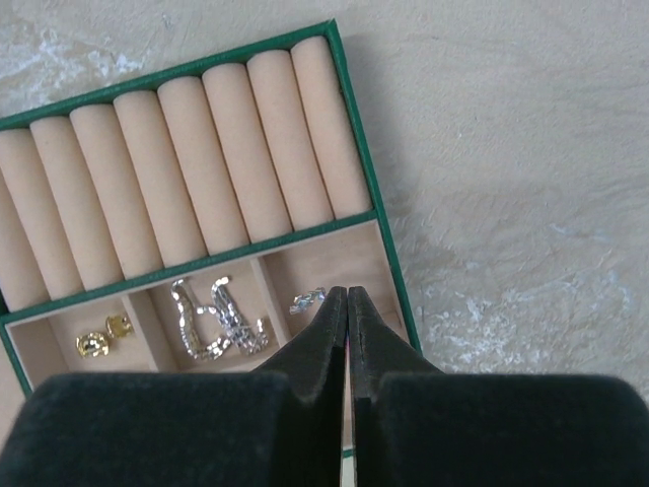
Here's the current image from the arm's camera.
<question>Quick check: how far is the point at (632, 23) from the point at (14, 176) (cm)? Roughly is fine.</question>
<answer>24 cm</answer>
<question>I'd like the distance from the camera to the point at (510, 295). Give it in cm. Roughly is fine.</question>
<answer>18 cm</answer>
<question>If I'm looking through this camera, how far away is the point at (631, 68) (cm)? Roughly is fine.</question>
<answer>16 cm</answer>
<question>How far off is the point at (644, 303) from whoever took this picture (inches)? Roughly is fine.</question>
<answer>7 in</answer>
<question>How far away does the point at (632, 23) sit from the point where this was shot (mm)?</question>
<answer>163 mm</answer>
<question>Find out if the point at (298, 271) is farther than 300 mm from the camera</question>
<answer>no</answer>
